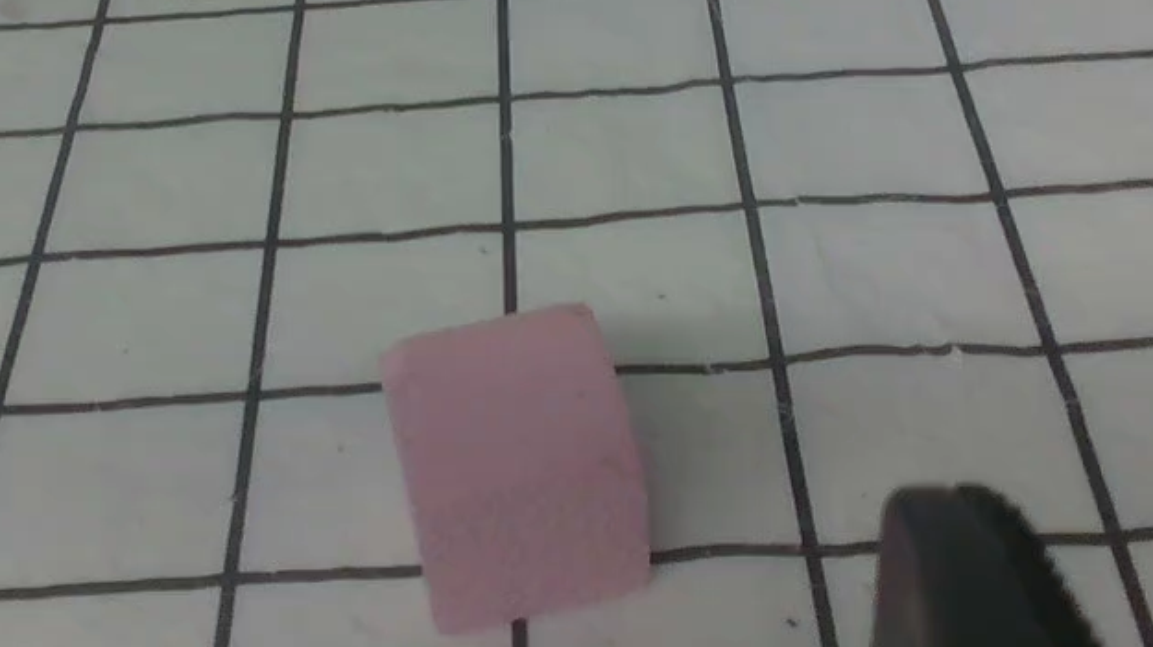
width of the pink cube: 0.035 metres
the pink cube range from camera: 0.245 metres
